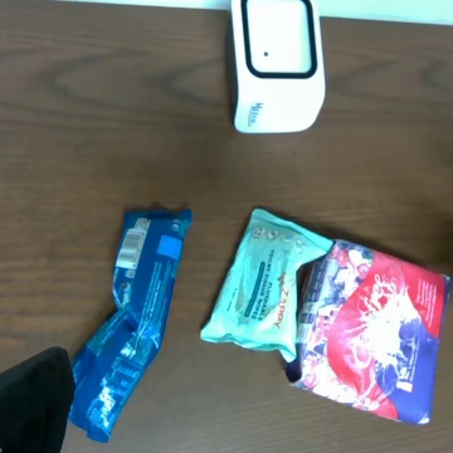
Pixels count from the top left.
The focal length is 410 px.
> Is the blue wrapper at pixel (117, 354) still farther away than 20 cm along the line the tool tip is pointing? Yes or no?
no
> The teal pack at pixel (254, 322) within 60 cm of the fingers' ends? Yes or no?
yes
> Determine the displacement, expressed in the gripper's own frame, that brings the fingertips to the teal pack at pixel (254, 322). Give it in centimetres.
0.8 cm left, 14.5 cm down and 19.4 cm forward
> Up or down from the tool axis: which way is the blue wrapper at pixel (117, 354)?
down
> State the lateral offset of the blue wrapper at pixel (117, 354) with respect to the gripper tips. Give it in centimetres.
10.9 cm left
